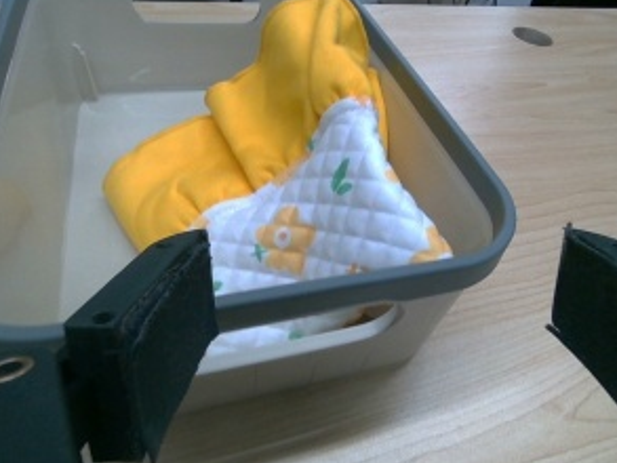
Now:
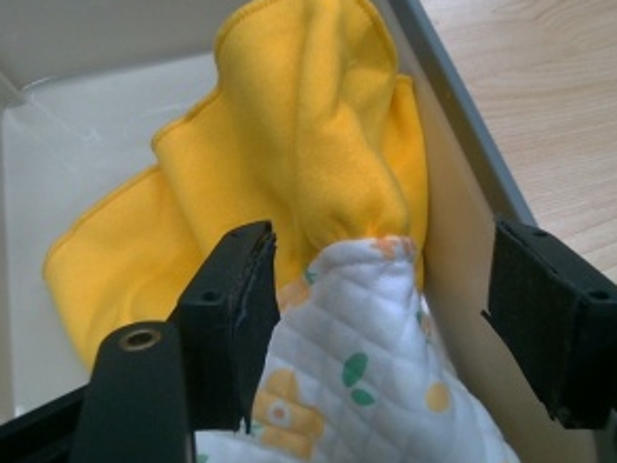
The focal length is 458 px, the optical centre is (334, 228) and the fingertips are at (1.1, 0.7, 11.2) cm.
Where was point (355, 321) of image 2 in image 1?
[342, 145]
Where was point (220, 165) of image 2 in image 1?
[252, 105]
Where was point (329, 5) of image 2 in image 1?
[333, 1]
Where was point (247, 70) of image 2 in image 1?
[281, 33]
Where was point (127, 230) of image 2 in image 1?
[176, 151]
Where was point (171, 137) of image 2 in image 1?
[221, 91]
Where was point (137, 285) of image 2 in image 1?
[181, 178]
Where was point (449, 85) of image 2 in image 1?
[406, 72]
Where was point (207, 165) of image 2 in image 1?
[243, 105]
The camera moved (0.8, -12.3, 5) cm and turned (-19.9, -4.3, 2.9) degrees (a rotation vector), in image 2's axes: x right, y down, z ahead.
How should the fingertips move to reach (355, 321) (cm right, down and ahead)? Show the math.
In image 1: (342, 145)
Lens distortion: small
With the camera's turn undone = (342, 145) rotated by (19.9, 4.3, -2.9) degrees = (371, -40)
Shift in y = -40 - 321 = -361 px
Pixels from centre = -40 - 228 = -268 px
Depth = (focal length * move down - pixels from centre * move ahead) / shift = (458 * (-12.3) - (-268) * 5) / (-361) = (-5633.4 - (-1340)) / (-361) = -4293.4 / (-361) = 11.9 cm
Right of the camera = (x - centre x) * depth / focal length = (355 - 334) * 11.9 / 458 = 0.5 cm
Down from the camera = (y - centre y) * depth / focal length = (321 - 228) * 11.9 / 458 = 2.4 cm
From the fingertips = (right, down, depth) - fingertips = (0.5, 2.4, 11.9) - (1.1, 0.7, 11.2) = (-0.6, 1.7, 0.7) cm
Would closing now pinch that exact spot? no
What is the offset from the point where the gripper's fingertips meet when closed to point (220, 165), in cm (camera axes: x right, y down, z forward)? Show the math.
In image 1: (252, 105)
Lens distortion: small
With the camera's turn undone = (252, 105) rotated by (19.9, 4.3, -2.9) degrees = (265, -84)
Shift in y = -84 - 165 = -249 px
Pixels from centre = -84 - 228 = -312 px
Depth = (focal length * move down - pixels from centre * move ahead) / shift = (458 * (-12.3) - (-312) * 5) / (-249) = (-5633.4 - (-1560)) / (-249) = -4073.4 / (-249) = 16.4 cm
Right of the camera = (x - centre x) * depth / focal length = (220 - 334) * 16.4 / 458 = -4.1 cm
Down from the camera = (y - centre y) * depth / focal length = (165 - 228) * 16.4 / 458 = -2.3 cm
From the fingertips = (right, down, depth) - fingertips = (-4.1, -2.3, 16.4) - (1.1, 0.7, 11.2) = (-5.2, -3.0, 5.2) cm
Would closing now pinch that exact spot? no
